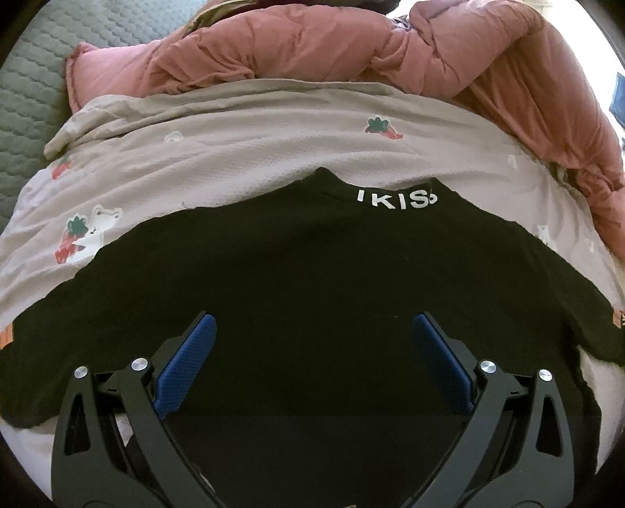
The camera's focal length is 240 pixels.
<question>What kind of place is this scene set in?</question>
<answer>On a bed with bedding</answer>
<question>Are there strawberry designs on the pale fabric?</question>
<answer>Yes, the pale fabric has red strawberry designs on it.</answer>
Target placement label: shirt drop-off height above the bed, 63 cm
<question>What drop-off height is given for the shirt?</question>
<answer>63 cm</answer>
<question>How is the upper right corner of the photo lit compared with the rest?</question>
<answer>Very bright, almost washed out</answer>
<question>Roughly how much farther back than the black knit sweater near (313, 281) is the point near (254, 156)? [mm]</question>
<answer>The point near (254, 156) sits 85 mm further back.</answer>
